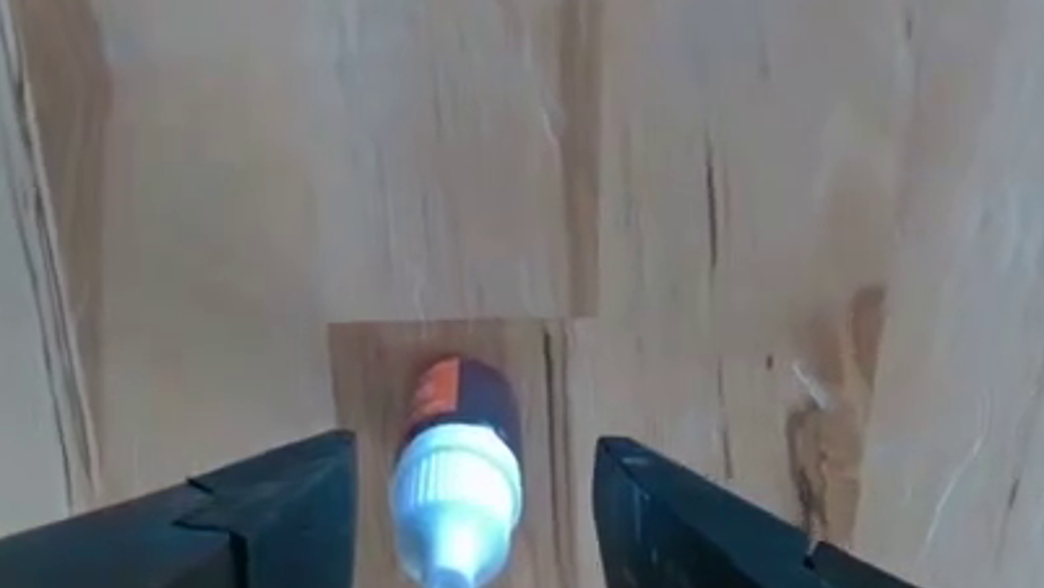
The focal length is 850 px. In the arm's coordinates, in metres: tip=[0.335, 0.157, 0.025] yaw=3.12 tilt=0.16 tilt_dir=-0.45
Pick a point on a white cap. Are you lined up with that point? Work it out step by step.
White cap: pixel (454, 467)
Where the gripper would land: (488, 468)
Offset right in the image: about -0.004 m
Offset up in the image: about 0.001 m
Image right, in the arm's axes = (cos(yaw), sin(yaw)) = (cos(3.12), sin(3.12)) = (-1.000, 0.022)
Image up, in the arm's axes = (-sin(yaw), cos(yaw)) = (-0.022, -1.000)
Move = offset right * image right + offset up * image up = -0.004 * (-1.000, 0.022) + 0.001 * (-0.022, -1.000) = (0.004, -0.001) m
Goal = tip + move = (0.335, 0.157) + (0.004, -0.001) = (0.339, 0.156) m
Length of the move = sqrt(0.004^2 + (-0.001)^2) = 0.004 m
Lined up (within 0.02 m)? 0.004 < 0.02, so yes
